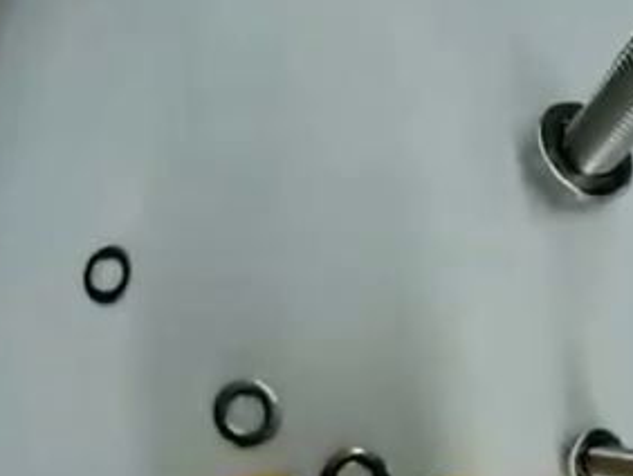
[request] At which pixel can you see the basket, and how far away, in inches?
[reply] not in view
[request] Point to the white table.
[reply] (279, 66)
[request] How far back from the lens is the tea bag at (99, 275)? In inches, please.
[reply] no tea bag in view
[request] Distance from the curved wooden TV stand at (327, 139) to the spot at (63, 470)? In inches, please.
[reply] not visible
[request] Point to a large bolt.
[reply] (616, 117)
